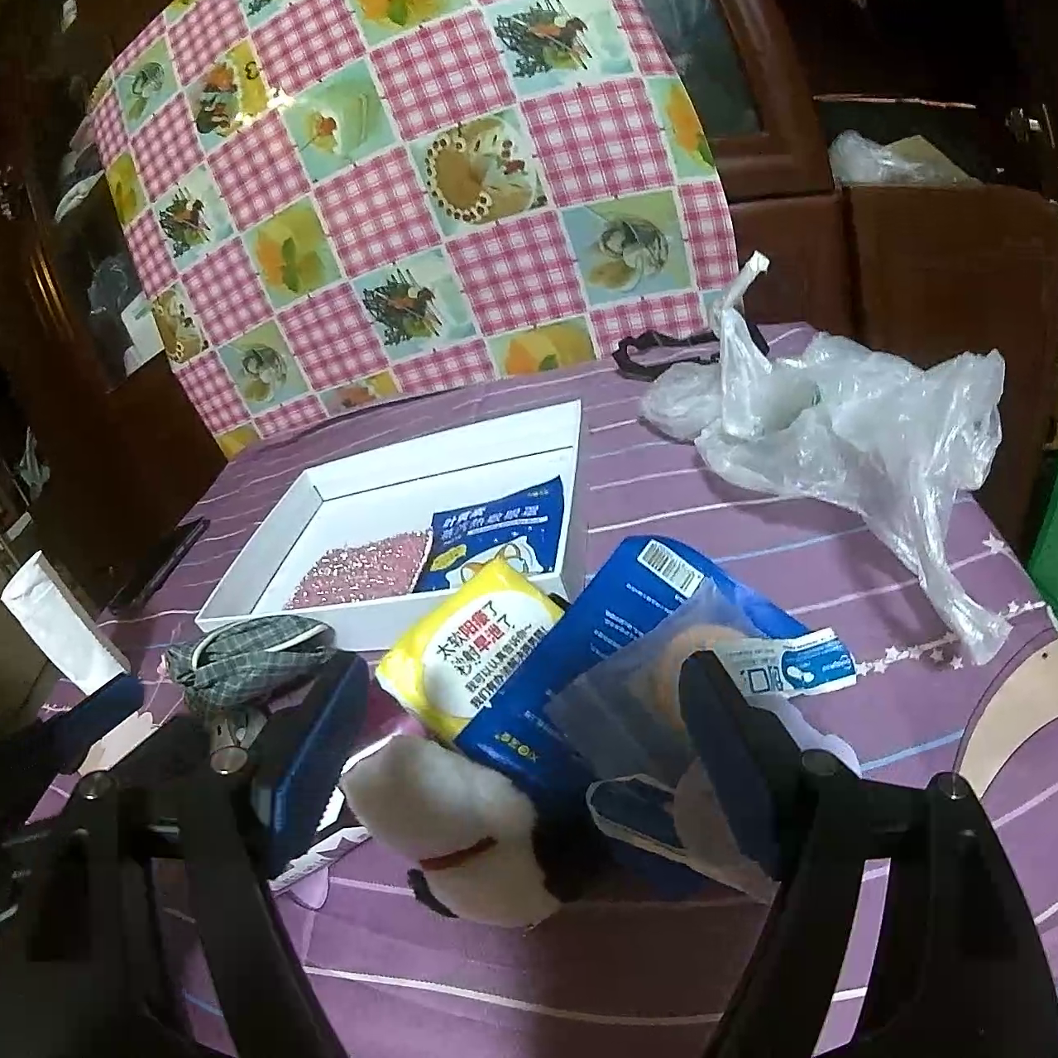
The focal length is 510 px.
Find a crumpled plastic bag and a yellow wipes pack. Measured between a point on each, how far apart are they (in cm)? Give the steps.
Crumpled plastic bag: at (841, 429), depth ≈ 20.3 cm
Yellow wipes pack: at (469, 643), depth ≈ 17.5 cm
Offset across the image ≈ 19.1 cm
Depth offset = 20.3 − 17.5 = 2.8 cm
Total distance = √(offset across the image² + depth offset²) = √(19.1² + 2.8²) = 19.3 cm
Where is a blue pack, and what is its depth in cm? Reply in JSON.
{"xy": [610, 637], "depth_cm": 18.8}
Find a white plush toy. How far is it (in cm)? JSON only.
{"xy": [444, 820], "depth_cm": 12.8}
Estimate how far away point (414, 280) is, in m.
0.516
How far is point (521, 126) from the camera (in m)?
0.383
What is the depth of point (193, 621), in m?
0.385
